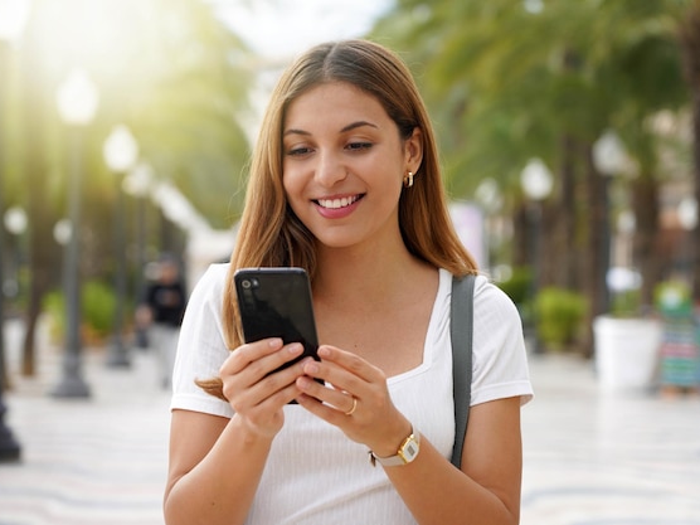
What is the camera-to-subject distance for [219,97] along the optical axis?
30138 millimetres

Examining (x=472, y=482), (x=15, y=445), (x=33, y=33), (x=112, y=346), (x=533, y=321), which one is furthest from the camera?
(x=533, y=321)

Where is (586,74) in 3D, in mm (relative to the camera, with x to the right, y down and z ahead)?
(3537, -2811, 19277)

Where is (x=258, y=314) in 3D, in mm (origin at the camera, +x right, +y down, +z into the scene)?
(-141, 80, 1985)

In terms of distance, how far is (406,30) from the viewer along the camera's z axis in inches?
943

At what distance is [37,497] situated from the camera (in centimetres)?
771

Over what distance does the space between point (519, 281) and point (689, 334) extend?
51.0 ft

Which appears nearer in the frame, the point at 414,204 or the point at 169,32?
the point at 414,204

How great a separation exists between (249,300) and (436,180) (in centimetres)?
61

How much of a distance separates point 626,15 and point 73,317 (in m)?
7.76

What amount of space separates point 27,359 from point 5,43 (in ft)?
29.0

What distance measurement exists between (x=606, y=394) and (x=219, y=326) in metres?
14.4

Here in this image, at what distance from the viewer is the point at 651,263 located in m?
21.6

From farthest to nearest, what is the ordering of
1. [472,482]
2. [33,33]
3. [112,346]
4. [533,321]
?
1. [533,321]
2. [112,346]
3. [33,33]
4. [472,482]

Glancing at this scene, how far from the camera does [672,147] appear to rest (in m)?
27.9

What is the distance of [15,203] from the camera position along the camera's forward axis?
115 feet

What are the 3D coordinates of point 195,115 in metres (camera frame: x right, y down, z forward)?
(-3.44, -3.28, 28.56)

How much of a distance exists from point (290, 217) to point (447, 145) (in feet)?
95.6

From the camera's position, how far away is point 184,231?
5960 centimetres

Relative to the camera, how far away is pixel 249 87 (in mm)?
32035

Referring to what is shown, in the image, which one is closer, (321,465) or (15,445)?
(321,465)

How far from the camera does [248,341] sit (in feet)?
6.59

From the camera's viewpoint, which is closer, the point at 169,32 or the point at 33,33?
the point at 33,33
